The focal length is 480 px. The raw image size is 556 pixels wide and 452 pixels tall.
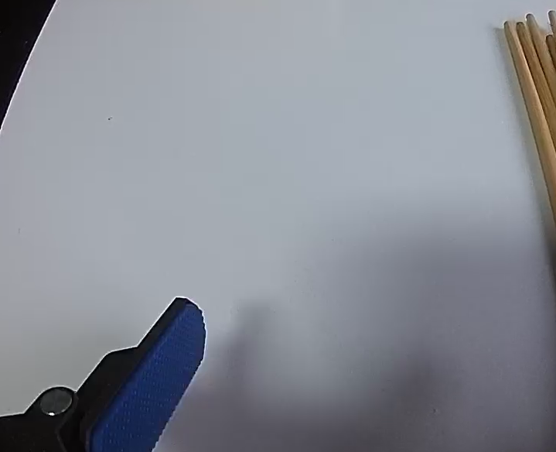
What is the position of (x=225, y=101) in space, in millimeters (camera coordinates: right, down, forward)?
(-24, -52, 199)

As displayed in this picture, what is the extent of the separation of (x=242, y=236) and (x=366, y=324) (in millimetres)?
53

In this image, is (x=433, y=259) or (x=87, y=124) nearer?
(x=433, y=259)

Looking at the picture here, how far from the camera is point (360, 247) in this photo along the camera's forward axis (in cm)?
16.1

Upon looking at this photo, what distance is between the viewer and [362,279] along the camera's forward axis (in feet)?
0.509

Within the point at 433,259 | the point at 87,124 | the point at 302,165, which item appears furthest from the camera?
the point at 87,124

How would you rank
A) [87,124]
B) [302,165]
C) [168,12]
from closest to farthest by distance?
[302,165]
[87,124]
[168,12]

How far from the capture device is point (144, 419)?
88 millimetres

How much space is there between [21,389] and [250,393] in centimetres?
8.8

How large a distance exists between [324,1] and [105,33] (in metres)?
0.122

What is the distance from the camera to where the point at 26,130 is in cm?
20.9

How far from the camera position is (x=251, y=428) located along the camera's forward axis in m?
0.138

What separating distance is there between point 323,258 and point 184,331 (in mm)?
64

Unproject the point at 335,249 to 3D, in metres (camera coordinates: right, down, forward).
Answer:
(0.020, 0.008, 0.161)

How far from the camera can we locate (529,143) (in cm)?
17.2

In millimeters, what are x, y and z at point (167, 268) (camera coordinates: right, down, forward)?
(-40, 15, 166)

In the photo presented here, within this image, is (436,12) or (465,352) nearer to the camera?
(465,352)

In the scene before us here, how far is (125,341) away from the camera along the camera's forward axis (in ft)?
0.510

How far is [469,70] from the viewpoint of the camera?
0.193 meters

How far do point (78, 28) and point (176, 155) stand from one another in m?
0.126

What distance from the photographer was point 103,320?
16.0 centimetres

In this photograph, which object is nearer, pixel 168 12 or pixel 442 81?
pixel 442 81

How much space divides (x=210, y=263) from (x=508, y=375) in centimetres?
10.6
